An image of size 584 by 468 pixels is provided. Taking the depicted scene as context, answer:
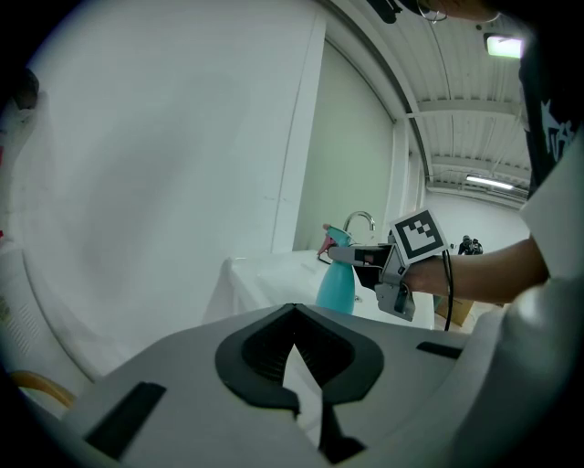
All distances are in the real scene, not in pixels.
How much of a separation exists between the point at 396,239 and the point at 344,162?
90.8 centimetres

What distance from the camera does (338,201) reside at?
91.6cm

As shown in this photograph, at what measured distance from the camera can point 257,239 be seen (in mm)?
460

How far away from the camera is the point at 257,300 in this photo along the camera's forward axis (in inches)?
10.79

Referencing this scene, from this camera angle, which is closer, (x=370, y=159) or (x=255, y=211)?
(x=255, y=211)

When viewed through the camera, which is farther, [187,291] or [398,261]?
[187,291]

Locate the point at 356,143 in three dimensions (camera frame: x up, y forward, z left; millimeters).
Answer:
(726, 933, -510)

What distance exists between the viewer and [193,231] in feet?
1.109

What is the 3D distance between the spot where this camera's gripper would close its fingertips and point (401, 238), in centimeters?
15.7

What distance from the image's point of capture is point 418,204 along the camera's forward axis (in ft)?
8.713

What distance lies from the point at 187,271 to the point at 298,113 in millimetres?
680

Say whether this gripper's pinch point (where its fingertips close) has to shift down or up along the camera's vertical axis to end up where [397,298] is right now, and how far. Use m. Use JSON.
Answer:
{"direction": "down", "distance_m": 0.045}

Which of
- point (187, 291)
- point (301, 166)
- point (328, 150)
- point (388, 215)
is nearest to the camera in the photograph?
point (187, 291)

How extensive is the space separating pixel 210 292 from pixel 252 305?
8.72 inches

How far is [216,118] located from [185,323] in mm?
660

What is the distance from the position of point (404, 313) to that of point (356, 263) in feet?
0.369

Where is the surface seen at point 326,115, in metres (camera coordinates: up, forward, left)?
(0.738, 0.696, -0.209)

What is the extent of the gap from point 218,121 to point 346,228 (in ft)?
2.179

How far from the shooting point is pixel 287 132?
1.433ft

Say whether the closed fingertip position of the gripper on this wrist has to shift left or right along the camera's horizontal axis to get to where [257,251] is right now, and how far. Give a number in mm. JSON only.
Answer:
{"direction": "left", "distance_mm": 131}

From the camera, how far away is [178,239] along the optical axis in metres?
0.316

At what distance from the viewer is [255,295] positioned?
11.38 inches

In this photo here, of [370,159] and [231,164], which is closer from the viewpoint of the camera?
[231,164]

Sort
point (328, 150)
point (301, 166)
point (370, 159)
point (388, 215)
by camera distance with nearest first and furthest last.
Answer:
1. point (301, 166)
2. point (328, 150)
3. point (370, 159)
4. point (388, 215)

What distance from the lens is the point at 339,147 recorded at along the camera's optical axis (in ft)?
2.703

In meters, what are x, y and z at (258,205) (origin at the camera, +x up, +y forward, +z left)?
(0.092, 0.438, 0.112)

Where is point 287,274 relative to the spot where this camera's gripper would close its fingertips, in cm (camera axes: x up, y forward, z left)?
(-9.1, 35.7, 2.5)
